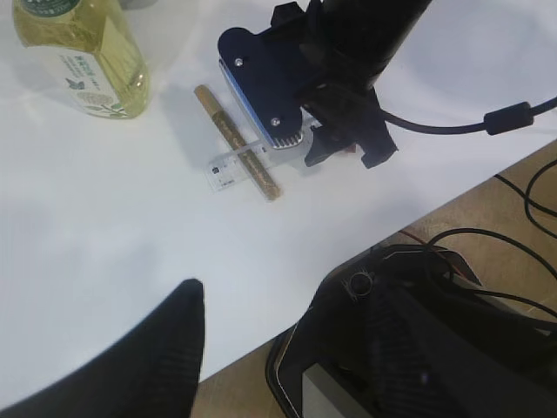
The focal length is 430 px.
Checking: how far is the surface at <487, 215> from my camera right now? 124.2 centimetres.
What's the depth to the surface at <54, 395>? 6.7 centimetres.
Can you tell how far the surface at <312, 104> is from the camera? 26.2 centimetres.
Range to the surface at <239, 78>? 25.2 centimetres.
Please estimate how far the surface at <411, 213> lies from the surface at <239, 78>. 23.3 centimetres.
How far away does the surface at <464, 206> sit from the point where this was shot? 123.8 centimetres.
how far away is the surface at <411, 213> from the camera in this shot 40.9 centimetres.
